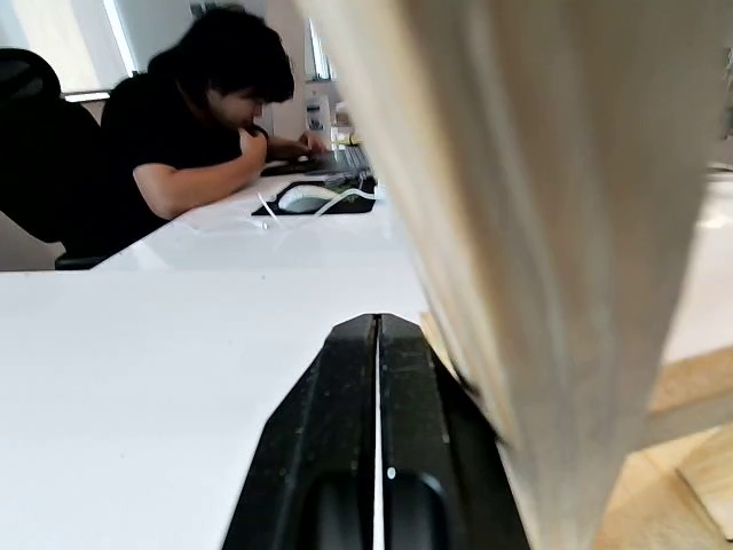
* **depth reading for pixel (275, 422):** 6.0 centimetres
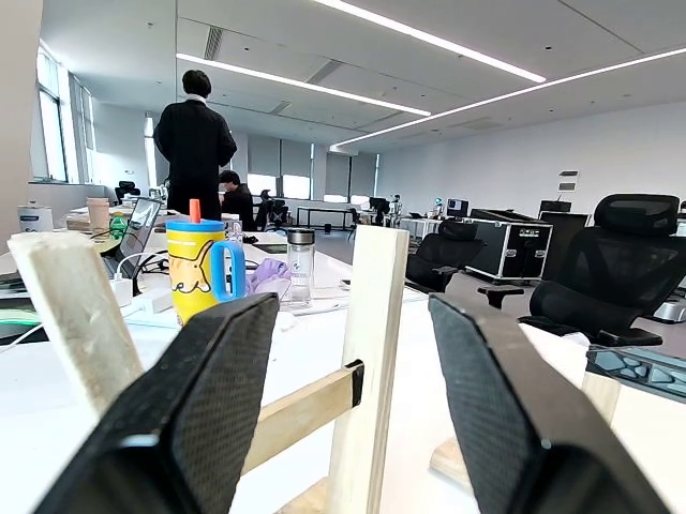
* **depth reading for pixel (495, 407):** 6.1 centimetres
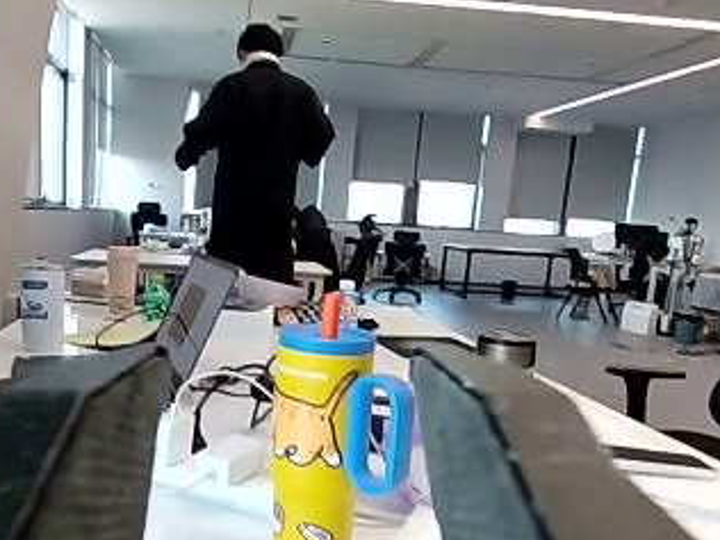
* **depth reading for pixel (386, 397):** 53.7 centimetres
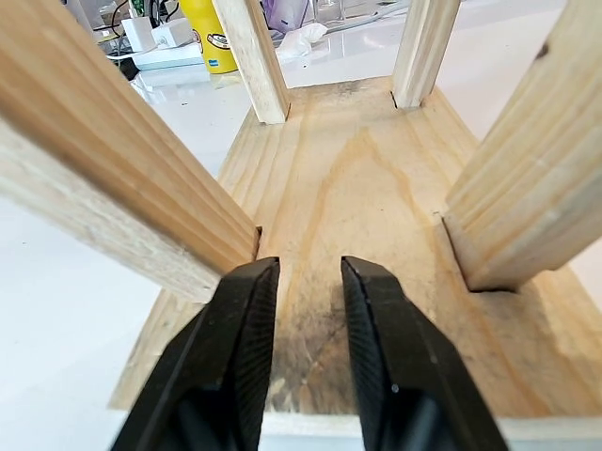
* **depth reading for pixel (409, 79):** 19.2 centimetres
